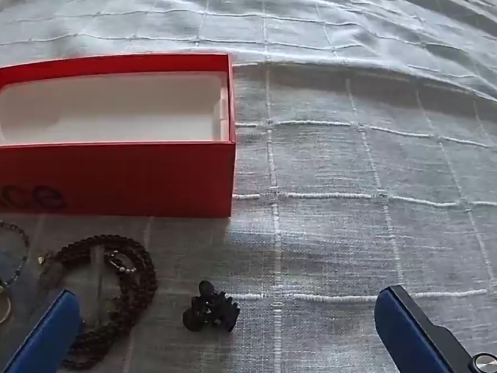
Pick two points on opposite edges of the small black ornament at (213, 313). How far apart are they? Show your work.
Actual size ≈ 2.4 cm
Endpoints: (190, 301), (235, 325)
Size in the image = √((235 - 190)² + (325 - 301)²) = 51 px
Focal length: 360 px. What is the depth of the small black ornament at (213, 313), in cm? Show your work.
Distance = focal length × actual size / size in the image = 360 × 2.4 / 51 = 16.9 cm
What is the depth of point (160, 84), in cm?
22.1
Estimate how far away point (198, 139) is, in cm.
19.1
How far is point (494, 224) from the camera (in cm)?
20.4
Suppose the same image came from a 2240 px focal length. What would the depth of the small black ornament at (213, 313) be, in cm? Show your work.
Distance = focal length × actual size / size in the image = 2240 × 2.4 / 51 = 105.4 cm
